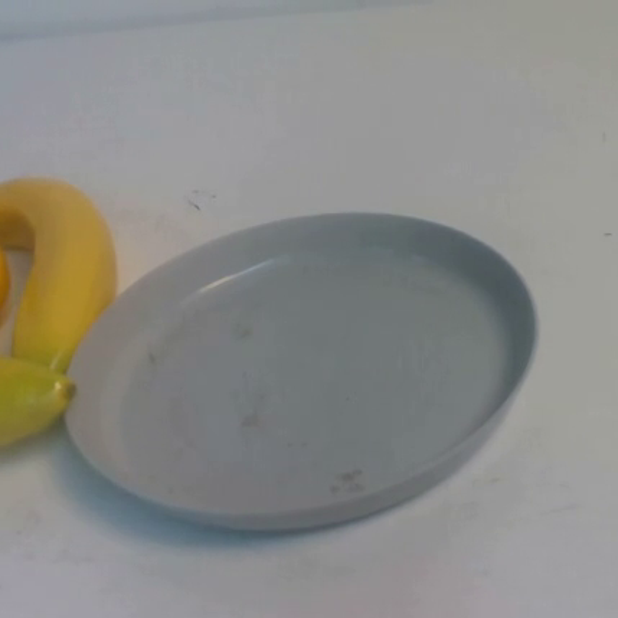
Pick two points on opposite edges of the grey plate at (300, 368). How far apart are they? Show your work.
Actual span ≈ 18.7 cm
Opposite edges: (66, 421), (535, 327)
Apparent span = √((535 - 66)² + (421 - 327)²) = 478 px
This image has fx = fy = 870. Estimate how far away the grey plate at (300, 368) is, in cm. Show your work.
Depth = focal length · actual span / apparent span = 870 · 18.7 / 478 = 34.0 cm
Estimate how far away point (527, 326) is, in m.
0.363
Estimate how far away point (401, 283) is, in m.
0.403
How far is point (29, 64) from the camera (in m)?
0.698
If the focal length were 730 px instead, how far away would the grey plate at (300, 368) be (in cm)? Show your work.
Depth = focal length · actual span / apparent span = 730 · 18.7 / 478 = 28.6 cm
